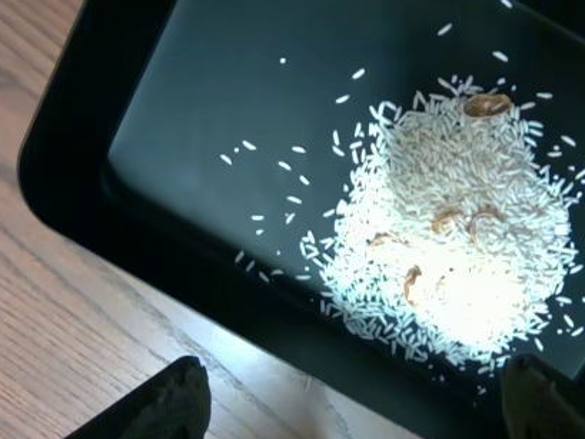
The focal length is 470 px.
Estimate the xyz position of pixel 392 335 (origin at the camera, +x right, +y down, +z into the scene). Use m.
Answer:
(0.048, 0.056, 0.219)

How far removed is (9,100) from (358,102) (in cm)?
17.0

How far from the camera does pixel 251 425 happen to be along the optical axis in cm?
24.5

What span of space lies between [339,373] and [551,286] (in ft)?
0.343

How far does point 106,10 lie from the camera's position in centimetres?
19.1

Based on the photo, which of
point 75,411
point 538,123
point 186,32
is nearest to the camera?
point 538,123

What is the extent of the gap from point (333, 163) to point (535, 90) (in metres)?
0.095

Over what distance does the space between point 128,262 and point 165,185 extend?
4.6cm

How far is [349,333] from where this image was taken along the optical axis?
222mm

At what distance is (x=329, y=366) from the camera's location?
0.648 ft

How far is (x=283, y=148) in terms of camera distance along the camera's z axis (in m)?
0.217

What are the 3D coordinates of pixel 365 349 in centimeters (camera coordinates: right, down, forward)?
(3.5, 6.2, 22.0)

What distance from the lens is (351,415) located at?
0.234m

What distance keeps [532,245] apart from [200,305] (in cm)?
14.7

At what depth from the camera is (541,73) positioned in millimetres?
189

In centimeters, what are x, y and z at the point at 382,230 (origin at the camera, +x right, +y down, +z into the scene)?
(4.2, 0.5, 21.1)

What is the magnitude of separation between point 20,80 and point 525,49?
0.776ft

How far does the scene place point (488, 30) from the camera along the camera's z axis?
7.54 inches

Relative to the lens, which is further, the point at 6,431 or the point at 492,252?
the point at 6,431

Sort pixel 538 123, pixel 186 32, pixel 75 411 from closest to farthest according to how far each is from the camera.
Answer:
pixel 538 123, pixel 186 32, pixel 75 411

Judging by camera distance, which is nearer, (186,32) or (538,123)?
(538,123)

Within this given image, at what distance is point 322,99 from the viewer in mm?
210
